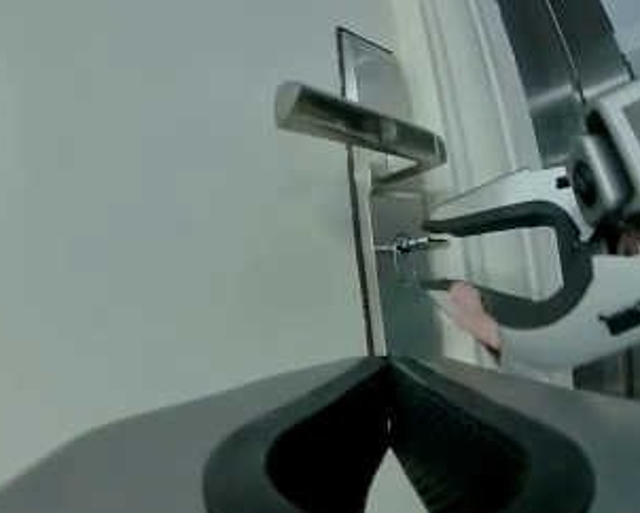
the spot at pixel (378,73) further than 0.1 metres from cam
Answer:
yes
